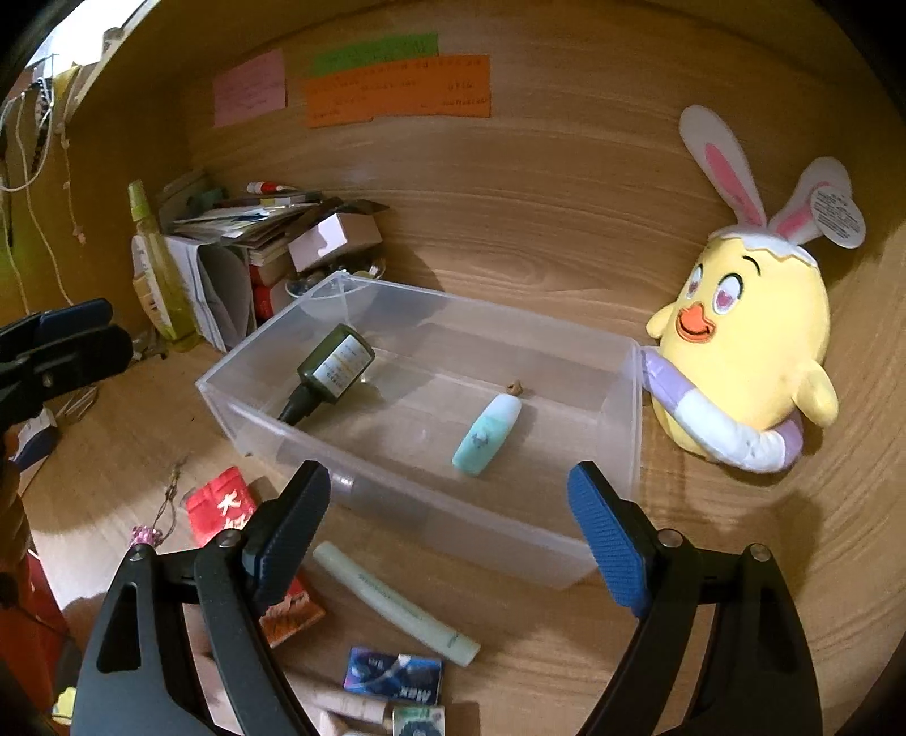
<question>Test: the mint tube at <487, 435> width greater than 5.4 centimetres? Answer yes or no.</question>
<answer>no</answer>
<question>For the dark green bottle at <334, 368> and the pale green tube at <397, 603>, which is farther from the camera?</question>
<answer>The dark green bottle.</answer>
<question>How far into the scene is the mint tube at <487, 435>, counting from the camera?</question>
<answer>Somewhere near 23.5 centimetres.</answer>
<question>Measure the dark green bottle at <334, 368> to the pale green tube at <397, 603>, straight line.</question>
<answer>Looks like 16.7 centimetres.</answer>
